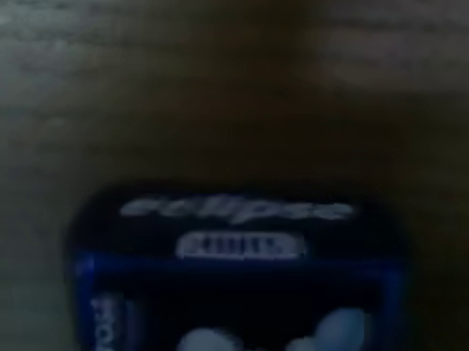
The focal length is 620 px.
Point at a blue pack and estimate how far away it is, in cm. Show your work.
Position in the image: (237, 284)
Opposite edges: (81, 346), (396, 346)
Size in the image = 396 - 81 = 315 px
Real size ≈ 3.4 cm
Depth = focal length × real size / size in the image = 620 × 3.4 / 315 = 6.7 cm
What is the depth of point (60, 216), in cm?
8.7
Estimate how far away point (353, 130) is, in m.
0.083
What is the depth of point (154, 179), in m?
0.086
